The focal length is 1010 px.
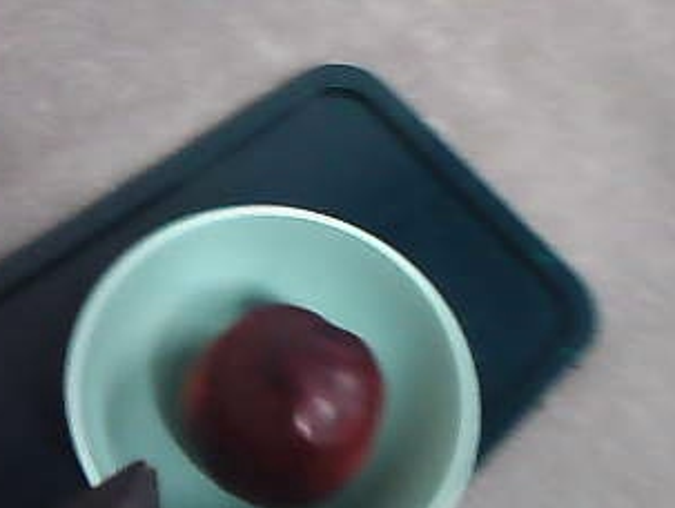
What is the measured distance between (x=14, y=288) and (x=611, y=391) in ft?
0.747

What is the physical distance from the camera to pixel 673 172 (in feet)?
1.509

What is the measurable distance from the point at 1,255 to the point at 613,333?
238mm

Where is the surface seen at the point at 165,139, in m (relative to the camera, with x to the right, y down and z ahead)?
(-0.067, -0.045, 0.408)

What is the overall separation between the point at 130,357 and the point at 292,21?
18.3 cm

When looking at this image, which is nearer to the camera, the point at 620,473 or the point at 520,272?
the point at 620,473

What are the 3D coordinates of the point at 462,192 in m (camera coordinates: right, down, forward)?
(0.052, -0.026, 0.420)

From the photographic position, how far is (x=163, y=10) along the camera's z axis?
1.436ft

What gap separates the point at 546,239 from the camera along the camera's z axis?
1.399ft

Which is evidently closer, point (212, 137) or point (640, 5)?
point (212, 137)

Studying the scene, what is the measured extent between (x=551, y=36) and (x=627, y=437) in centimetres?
20.1

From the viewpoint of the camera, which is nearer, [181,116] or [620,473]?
[620,473]

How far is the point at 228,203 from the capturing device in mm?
399

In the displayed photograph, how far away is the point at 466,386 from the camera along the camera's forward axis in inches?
12.87

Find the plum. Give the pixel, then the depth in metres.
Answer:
[286, 406], 0.307 metres

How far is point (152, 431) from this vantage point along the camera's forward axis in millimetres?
350

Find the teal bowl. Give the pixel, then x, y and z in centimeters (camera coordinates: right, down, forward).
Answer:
(411, 288), at (2.5, 1.2, 34.0)

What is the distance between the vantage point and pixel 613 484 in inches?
15.02

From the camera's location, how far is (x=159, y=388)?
358 millimetres
